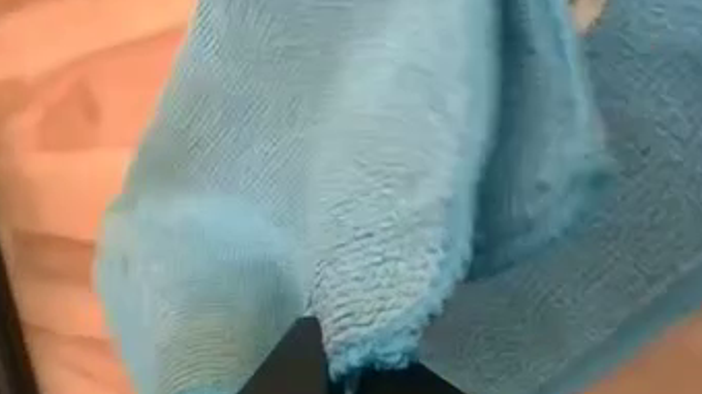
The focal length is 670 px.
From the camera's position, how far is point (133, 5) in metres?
0.245

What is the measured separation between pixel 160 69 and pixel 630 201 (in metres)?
0.171

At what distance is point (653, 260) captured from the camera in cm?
13.6

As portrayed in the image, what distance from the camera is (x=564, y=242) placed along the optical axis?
0.478 feet

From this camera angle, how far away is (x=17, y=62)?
0.333 m

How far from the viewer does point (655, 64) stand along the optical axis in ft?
0.419

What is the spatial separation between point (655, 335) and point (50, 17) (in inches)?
10.69

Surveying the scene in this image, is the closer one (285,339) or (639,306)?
(285,339)

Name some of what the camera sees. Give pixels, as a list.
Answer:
- teal towel (349, 174)

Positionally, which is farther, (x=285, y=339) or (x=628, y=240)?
(x=628, y=240)

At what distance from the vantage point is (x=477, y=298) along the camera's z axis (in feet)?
0.522

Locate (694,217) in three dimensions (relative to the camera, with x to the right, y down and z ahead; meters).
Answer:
(0.063, 0.004, 0.129)

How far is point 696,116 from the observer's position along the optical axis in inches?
4.92

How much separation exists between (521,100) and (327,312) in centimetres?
5.6

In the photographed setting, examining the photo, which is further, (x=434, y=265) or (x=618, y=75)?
(x=618, y=75)

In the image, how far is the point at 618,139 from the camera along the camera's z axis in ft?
0.442

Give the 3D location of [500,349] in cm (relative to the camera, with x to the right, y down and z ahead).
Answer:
(3.5, 3.6, 16.0)

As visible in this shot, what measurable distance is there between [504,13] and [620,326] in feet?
0.225
